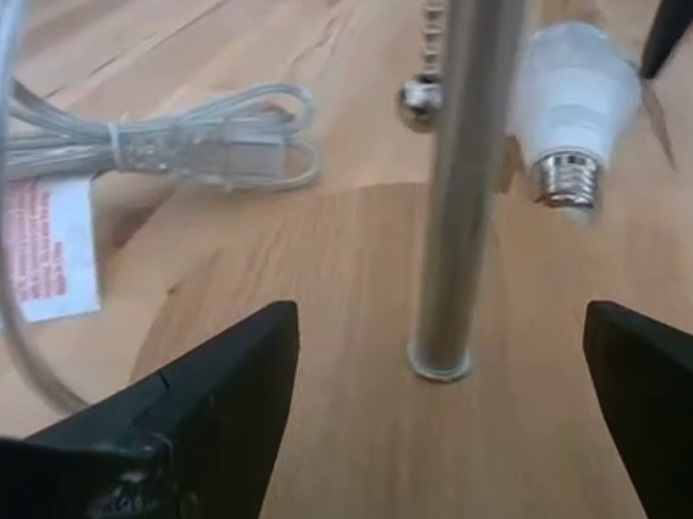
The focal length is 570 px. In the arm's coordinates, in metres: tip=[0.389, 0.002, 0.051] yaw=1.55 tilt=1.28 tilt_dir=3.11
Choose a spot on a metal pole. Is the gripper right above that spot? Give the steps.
Metal pole: pixel (465, 158)
Where the gripper would land: (438, 386)
Gap right in the picture ≈ 0.001 m
Gap up in the picture ≈ 0.009 m
Picture right, in the arm's axes = (cos(yaw), sin(yaw)) = (cos(1.55), sin(1.55)) = (0.021, 1.000)
Picture up, in the arm's axes = (-sin(yaw), cos(yaw)) = (-1.000, 0.021)
Move = gap right * picture right + gap up * picture up = 0.001 * (0.021, 1.000) + 0.009 * (-1.000, 0.021) = (-0.009, 0.001) m
Goal = tip + move = (0.389, 0.002) + (-0.009, 0.001) = (0.380, 0.003) m
Length of the move = sqrt((-0.009)^2 + 0.001^2) = 0.009 m
Lined up (within 0.02 m)? 0.009 < 0.02, so yes
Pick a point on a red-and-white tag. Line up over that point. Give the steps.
Red-and-white tag: pixel (51, 256)
Where the gripper would land: (438, 386)
Gap right in the picture ≈ -0.117 m
Gap up in the picture ≈ 0.065 m
Picture right, in the arm's axes = (cos(yaw), sin(yaw)) = (cos(1.55), sin(1.55)) = (0.021, 1.000)
Picture up, in the arm's axes = (-sin(yaw), cos(yaw)) = (-1.000, 0.021)
Move = gap right * picture right + gap up * picture up = -0.117 * (0.021, 1.000) + 0.065 * (-1.000, 0.021) = (-0.067, -0.116) m
Goal = tip + move = (0.389, 0.002) + (-0.067, -0.116) = (0.322, -0.114) m
Length of the move = sqrt((-0.067)^2 + (-0.116)^2) = 0.134 m
Lined up before the move (within 0.02 m)? 0.134 >= 0.02, so no
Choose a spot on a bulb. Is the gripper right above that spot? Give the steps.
Bulb: pixel (578, 88)
Where the gripper would land: (438, 386)
Gap right in the picture ≈ 0.060 m
Gap up in the picture ≈ 0.129 m
Picture right, in the arm's axes = (cos(yaw), sin(yaw)) = (cos(1.55), sin(1.55)) = (0.021, 1.000)
Picture up, in the arm's axes = (-sin(yaw), cos(yaw)) = (-1.000, 0.021)
Move = gap right * picture right + gap up * picture up = 0.060 * (0.021, 1.000) + 0.129 * (-1.000, 0.021) = (-0.128, 0.063) m
Goal = tip + move = (0.389, 0.002) + (-0.128, 0.063) = (0.261, 0.065) m
Length of the move = sqrt((-0.128)^2 + 0.063^2) = 0.143 m
Lined up (within 0.02 m)? 0.143 >= 0.02, so no
